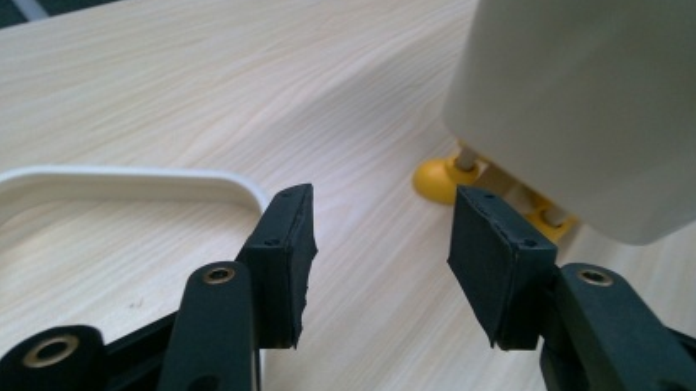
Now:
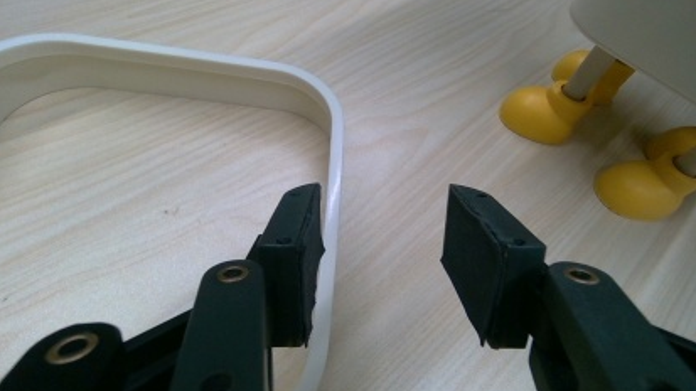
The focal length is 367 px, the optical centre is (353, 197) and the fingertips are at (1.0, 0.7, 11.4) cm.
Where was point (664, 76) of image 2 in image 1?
[509, 165]
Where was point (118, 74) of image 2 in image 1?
[85, 190]
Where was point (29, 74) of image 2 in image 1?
[9, 200]
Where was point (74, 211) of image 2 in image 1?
[54, 314]
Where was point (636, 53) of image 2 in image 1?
[491, 147]
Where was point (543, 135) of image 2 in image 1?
[446, 199]
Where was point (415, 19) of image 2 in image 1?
[341, 102]
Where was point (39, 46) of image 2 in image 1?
[18, 178]
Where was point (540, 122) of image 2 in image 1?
[442, 189]
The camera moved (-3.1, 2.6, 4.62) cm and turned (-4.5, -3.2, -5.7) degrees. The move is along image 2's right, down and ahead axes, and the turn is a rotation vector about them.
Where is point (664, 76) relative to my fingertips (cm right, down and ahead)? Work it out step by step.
In image 1: (509, 165)
Lens distortion: small
With the camera's turn undone = (509, 165) rotated by (4.5, 3.2, 5.7) degrees = (539, 152)
Disparity in x = 539 - 664 = -125 px
Pixels from centre = 539 - 353 = 186 px
Depth = (focal length · move right - pixels from centre · move ahead) / disparity = (367 · (-3.1) - 186 · 4.62) / (-125) = (-1137.7 - 859.32) / (-125) = -1997.02 / (-125) = 16.0 cm
Right of the camera = (x - centre x) · depth / focal length = (664 - 353) · 16.0 / 367 = 13.6 cm
Down from the camera = (y - centre y) · depth / focal length = (76 - 197) · 16.0 / 367 = -5.3 cm
From the fingertips = (right, down, depth) - fingertips = (13.6, -5.3, 16.0) - (1.0, 0.7, 11.4) = (12.6, -6.0, 4.6) cm
Would closing now pinch that exact spot? no
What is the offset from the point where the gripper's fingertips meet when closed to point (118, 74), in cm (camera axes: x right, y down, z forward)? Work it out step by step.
In image 1: (85, 190)
Lens distortion: small
With the camera's turn undone = (85, 190) rotated by (4.5, 3.2, 5.7) degrees = (117, 137)
Disparity in y = 137 - 74 = 63 px
Pixels from centre = 137 - 197 = -60 px
Depth = (focal length · move down - pixels from centre · move ahead) / disparity = (367 · 2.6 - (-60) · 4.62) / 63 = (954.2 - (-277.2)) / 63 = 1231.4 / 63 = 19.5 cm
Right of the camera = (x - centre x) · depth / focal length = (118 - 353) · 19.5 / 367 = -12.5 cm
Down from the camera = (y - centre y) · depth / focal length = (74 - 197) · 19.5 / 367 = -6.5 cm
From the fingertips = (right, down, depth) - fingertips = (-12.5, -6.5, 19.5) - (1.0, 0.7, 11.4) = (-13.5, -7.2, 8.1) cm
Would closing now pinch that exact spot? no
